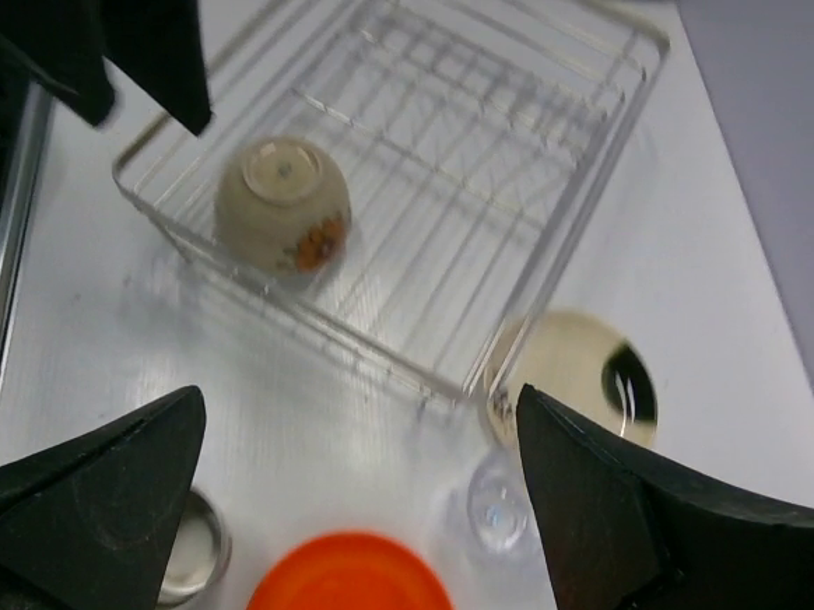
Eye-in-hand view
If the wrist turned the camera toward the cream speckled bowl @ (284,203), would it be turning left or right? left
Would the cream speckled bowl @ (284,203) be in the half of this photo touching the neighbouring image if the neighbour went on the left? yes
